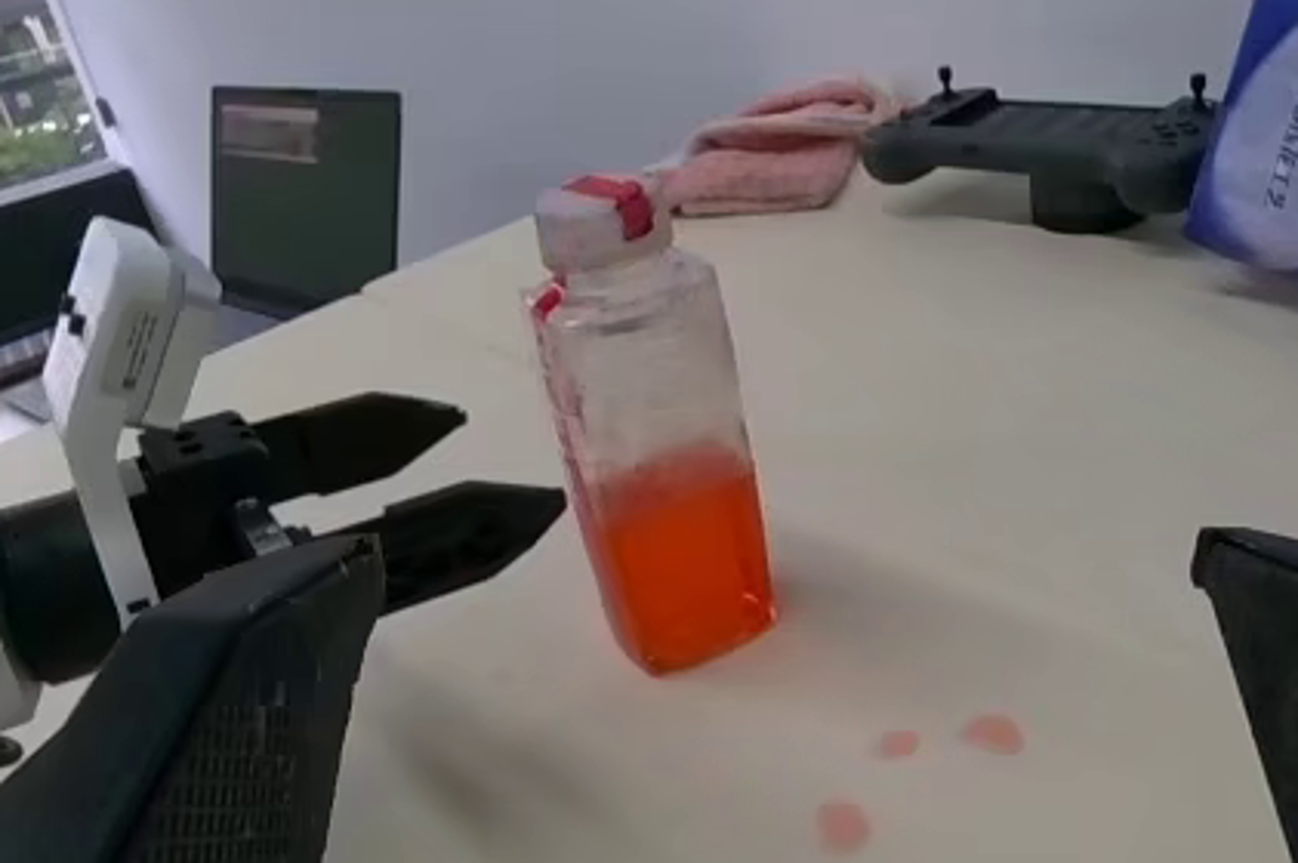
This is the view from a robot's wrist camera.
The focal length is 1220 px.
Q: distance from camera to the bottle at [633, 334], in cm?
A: It's 34.5 centimetres away.
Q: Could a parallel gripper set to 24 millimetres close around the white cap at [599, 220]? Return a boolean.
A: false
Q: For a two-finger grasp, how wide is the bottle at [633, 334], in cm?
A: roughly 5.5 centimetres
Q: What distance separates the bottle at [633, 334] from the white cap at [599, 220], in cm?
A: Somewhere around 3.4 centimetres.
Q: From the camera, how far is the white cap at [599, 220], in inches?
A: About 13.2 inches.
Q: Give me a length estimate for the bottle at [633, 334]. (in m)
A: I'd say 0.160 metres.
